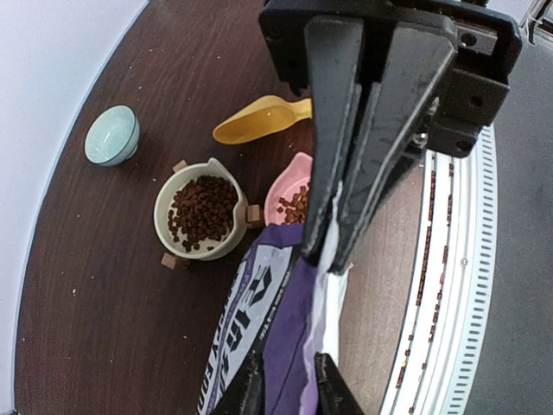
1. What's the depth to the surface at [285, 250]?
Approximately 6.0 inches
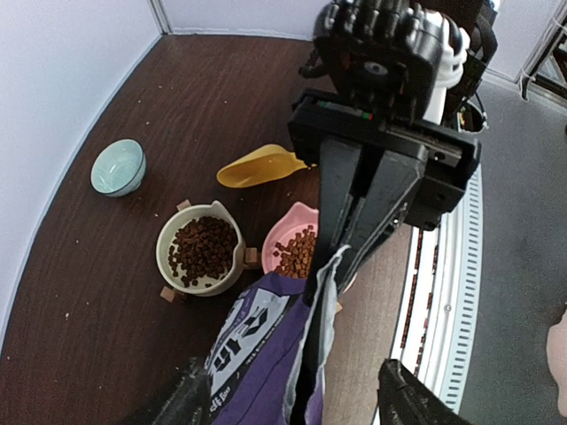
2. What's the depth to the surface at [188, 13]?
Approximately 26.8 inches
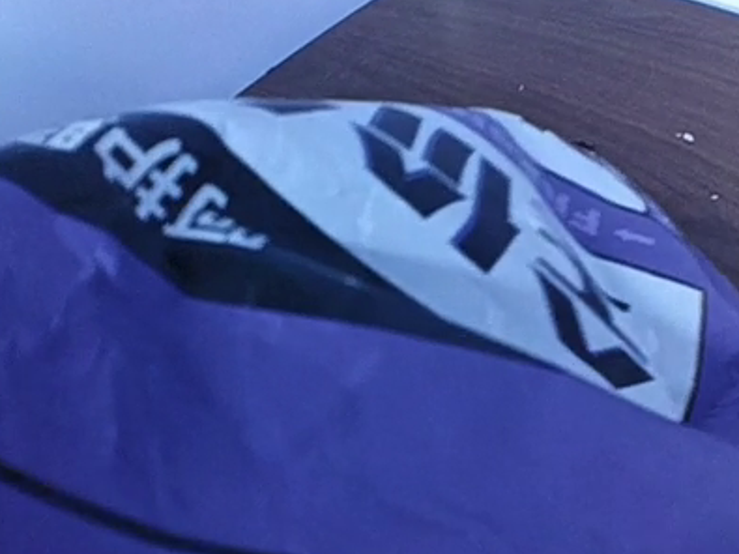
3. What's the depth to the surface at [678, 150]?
Approximately 13.9 inches
